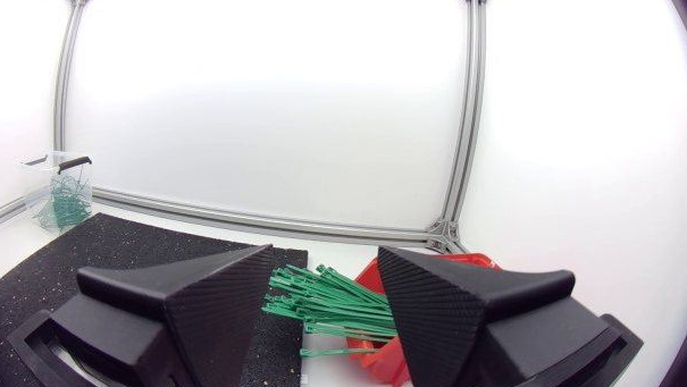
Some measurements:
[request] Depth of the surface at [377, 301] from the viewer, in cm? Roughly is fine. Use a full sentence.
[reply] In camera coordinates, the surface at [377, 301] has a depth of 33 centimeters.
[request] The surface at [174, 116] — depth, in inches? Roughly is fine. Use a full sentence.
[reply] The camera is separated from the surface at [174, 116] by 22 inches.
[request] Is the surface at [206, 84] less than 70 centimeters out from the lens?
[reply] Yes
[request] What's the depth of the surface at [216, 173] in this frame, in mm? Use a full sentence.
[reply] The camera is separated from the surface at [216, 173] by 607 millimeters.
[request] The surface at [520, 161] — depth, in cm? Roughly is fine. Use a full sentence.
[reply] In camera coordinates, the surface at [520, 161] has a depth of 43 centimeters.
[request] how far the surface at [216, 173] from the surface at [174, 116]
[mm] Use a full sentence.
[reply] Measured in 3D, the distance from the surface at [216, 173] to the surface at [174, 116] is 197 millimeters.
